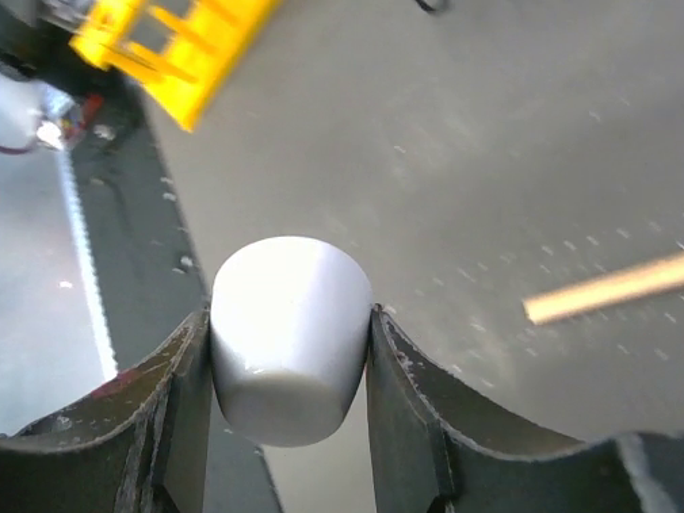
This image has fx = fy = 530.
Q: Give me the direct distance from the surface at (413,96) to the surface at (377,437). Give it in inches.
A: Just about 11.7 in.
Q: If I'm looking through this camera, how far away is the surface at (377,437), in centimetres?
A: I'd say 12.9 cm.
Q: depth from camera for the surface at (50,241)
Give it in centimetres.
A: It's about 54.2 cm away.
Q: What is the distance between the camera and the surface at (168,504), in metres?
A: Approximately 0.086 m.
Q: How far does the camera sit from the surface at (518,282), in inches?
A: It's about 12.6 in away.
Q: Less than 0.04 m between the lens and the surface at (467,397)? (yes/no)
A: No.
